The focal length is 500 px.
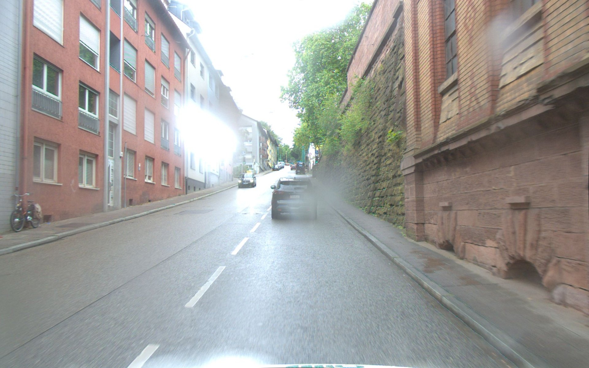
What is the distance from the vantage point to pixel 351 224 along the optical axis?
58.1 feet

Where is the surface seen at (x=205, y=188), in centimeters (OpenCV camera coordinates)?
(-904, 72, 4778)

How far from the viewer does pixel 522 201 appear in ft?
22.8

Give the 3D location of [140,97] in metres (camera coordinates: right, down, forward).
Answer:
(-9.03, -4.52, 28.24)

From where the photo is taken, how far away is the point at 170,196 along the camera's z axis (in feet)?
113

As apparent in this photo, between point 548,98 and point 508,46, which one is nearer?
point 548,98

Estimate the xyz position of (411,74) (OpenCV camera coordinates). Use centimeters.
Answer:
(288, -261, 1268)

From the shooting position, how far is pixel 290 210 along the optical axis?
1874 centimetres

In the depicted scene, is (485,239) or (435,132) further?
(435,132)

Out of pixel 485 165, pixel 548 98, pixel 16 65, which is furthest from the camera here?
pixel 16 65

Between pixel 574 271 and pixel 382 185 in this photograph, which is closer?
pixel 574 271

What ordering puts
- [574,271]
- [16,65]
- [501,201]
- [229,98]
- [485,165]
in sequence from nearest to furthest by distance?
[574,271]
[501,201]
[485,165]
[16,65]
[229,98]

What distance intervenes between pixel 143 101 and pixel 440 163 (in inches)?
874

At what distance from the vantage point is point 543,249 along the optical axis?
6358mm

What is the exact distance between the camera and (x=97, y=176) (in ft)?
72.8

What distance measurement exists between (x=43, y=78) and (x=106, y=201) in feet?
21.9

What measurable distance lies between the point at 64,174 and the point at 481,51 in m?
16.0

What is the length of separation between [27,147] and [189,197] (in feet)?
66.9

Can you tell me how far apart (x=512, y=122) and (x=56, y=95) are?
17453 millimetres

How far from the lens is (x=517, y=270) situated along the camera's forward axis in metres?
7.00

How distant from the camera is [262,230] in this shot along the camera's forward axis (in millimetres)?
15823

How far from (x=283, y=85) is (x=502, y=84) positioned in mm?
60546

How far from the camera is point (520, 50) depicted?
731cm
